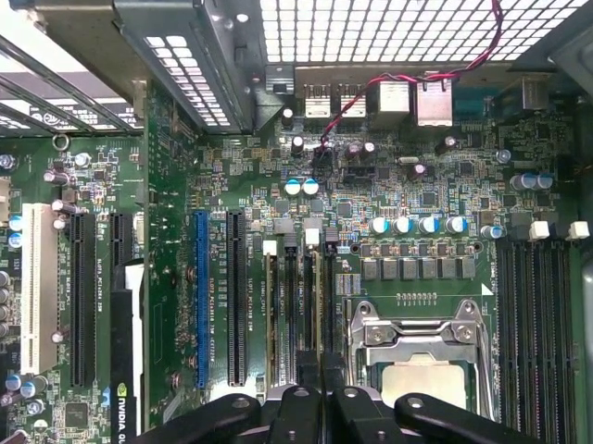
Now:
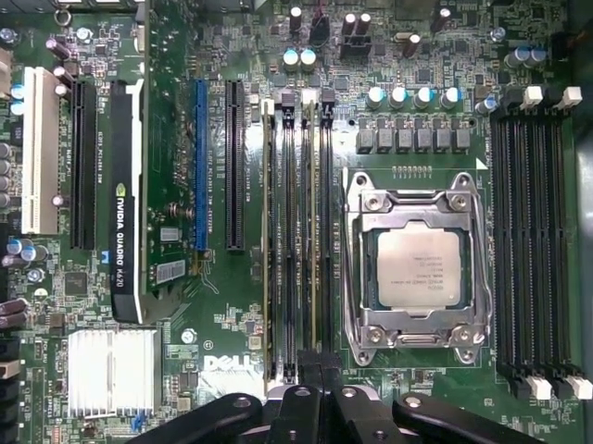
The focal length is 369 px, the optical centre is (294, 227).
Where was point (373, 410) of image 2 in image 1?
on the gripper
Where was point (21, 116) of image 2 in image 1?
[19, 248]
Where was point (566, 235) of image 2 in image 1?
[573, 364]
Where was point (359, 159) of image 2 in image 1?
[363, 286]
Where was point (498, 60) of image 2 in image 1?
[503, 183]
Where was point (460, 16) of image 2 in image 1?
[465, 136]
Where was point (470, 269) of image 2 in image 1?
[475, 400]
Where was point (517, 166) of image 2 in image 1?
[523, 293]
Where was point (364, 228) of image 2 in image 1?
[368, 362]
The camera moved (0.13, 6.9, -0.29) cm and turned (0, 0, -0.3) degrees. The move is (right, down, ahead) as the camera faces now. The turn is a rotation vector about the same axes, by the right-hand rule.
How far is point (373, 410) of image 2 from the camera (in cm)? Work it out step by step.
Match in image 1: it moves with the camera, so can't triangulate
Estimated depth ≈ 10.3 cm
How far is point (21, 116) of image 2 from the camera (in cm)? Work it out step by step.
Match in image 1: (19, 248)
Lens distortion: small
Corrected for the turn = (19, 248) rotated by (0, 0, 0.3) degrees = (19, 247)
Shift in y = 247 - 116 = 131 px
Pixels from centre = 247 - 227 = 20 px
Depth = (focal length · move down - pixels from centre · move ahead) / shift = (369 · 6.9 - 20 · (-0.29)) / 131 = (2546.1 - (-5.8)) / 131 = 2551.9 / 131 = 19.5 cm
